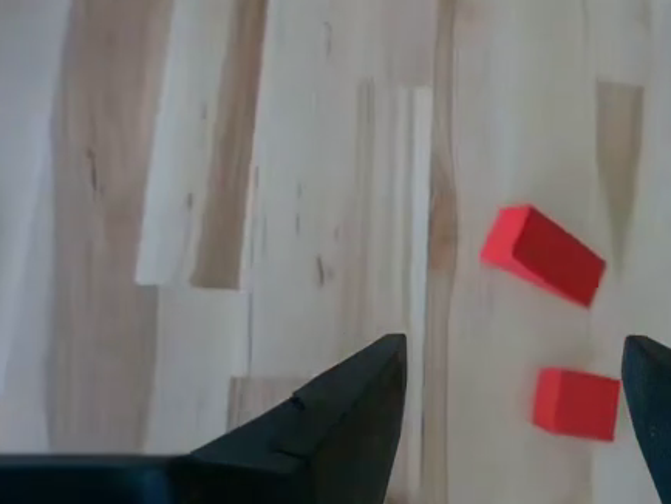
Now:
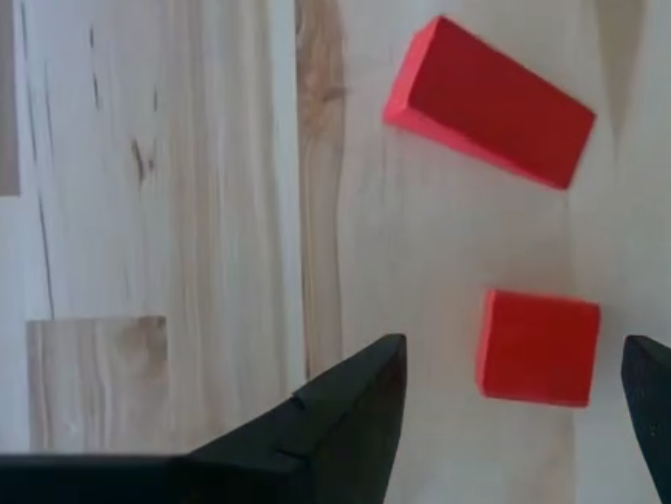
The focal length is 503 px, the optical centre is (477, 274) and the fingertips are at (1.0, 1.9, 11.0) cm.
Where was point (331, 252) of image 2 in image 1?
[443, 343]
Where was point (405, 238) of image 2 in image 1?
[491, 335]
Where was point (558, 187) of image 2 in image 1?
[584, 306]
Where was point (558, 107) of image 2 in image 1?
[585, 256]
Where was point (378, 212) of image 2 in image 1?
[475, 318]
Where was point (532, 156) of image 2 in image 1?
[572, 286]
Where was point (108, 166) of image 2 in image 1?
[300, 273]
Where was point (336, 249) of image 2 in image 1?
[446, 341]
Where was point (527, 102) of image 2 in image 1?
[571, 254]
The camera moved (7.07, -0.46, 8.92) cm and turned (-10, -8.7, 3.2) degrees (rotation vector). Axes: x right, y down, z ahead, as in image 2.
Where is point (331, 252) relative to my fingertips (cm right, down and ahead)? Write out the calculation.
In image 1: (443, 343)
Lens distortion: small
With the camera's turn undone = (443, 343) rotated by (10, 8.7, -3.2) degrees = (521, 254)
Disparity in x = 521 - 331 = 190 px
Pixels from centre = 521 - 477 = 44 px
Depth = (focal length * move right - pixels from centre * move ahead) / disparity = (503 * 7.07 - 44 * 8.92) / 190 = (3556.21 - 392.48) / 190 = 3163.73 / 190 = 16.7 cm
Right of the camera = (x - centre x) * depth / focal length = (331 - 477) * 16.7 / 503 = -4.8 cm
Down from the camera = (y - centre y) * depth / focal length = (252 - 274) * 16.7 / 503 = -0.7 cm
From the fingertips = (right, down, depth) - fingertips = (-4.8, -0.7, 16.7) - (1.0, 1.9, 11.0) = (-5.8, -2.6, 5.7) cm
Between the fingers? no
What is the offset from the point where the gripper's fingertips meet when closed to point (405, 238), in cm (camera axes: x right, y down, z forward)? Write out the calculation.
In image 1: (491, 335)
Lens distortion: small
With the camera's turn undone = (491, 335) rotated by (10, 8.7, -3.2) degrees = (569, 244)
Disparity in x = 569 - 405 = 164 px
Pixels from centre = 569 - 477 = 92 px
Depth = (focal length * move right - pixels from centre * move ahead) / disparity = (503 * 7.07 - 92 * 8.92) / 164 = (3556.21 - 820.64) / 164 = 2735.57 / 164 = 16.7 cm
Right of the camera = (x - centre x) * depth / focal length = (405 - 477) * 16.7 / 503 = -2.4 cm
Down from the camera = (y - centre y) * depth / focal length = (238 - 274) * 16.7 / 503 = -1.2 cm
From the fingertips = (right, down, depth) - fingertips = (-2.4, -1.2, 16.7) - (1.0, 1.9, 11.0) = (-3.4, -3.1, 5.7) cm
Between the fingers? no
